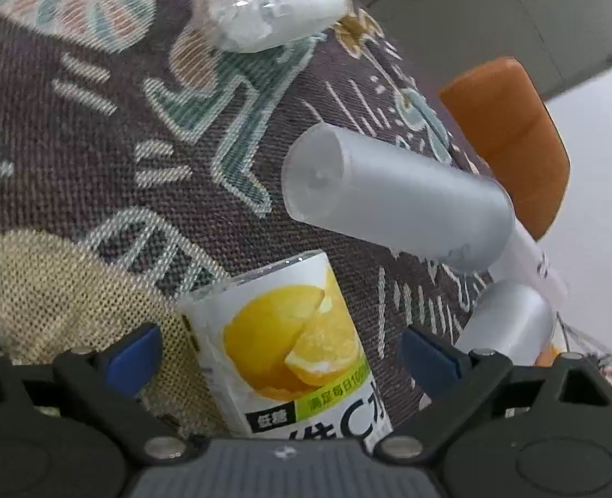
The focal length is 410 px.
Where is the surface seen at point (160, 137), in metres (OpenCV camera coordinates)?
(-0.071, -0.054, 0.183)

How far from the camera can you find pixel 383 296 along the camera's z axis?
0.277 meters

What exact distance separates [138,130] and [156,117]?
0.054ft

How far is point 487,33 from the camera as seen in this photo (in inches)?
56.22

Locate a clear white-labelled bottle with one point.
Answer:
(272, 0)

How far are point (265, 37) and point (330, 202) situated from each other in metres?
0.106

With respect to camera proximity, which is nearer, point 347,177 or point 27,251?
point 27,251

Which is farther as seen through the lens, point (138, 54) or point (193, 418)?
point (138, 54)

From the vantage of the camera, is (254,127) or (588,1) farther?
(588,1)

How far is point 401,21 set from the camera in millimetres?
1504

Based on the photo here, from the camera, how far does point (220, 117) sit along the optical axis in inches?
8.52

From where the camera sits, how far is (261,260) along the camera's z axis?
206mm

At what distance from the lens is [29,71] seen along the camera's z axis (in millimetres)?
135

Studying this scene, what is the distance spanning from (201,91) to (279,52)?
0.310 feet

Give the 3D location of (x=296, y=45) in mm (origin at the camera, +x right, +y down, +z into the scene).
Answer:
(-6, -161, 294)

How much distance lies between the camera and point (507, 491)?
1.82 inches

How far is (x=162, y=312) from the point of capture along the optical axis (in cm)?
15.6

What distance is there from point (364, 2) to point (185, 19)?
1.583 m
